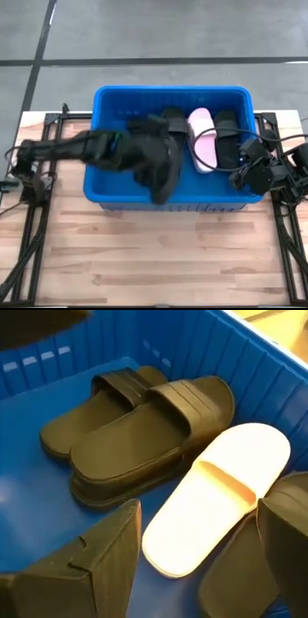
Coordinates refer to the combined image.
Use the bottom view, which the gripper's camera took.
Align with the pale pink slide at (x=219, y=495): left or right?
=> Right
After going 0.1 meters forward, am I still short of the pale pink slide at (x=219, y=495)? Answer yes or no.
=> Yes
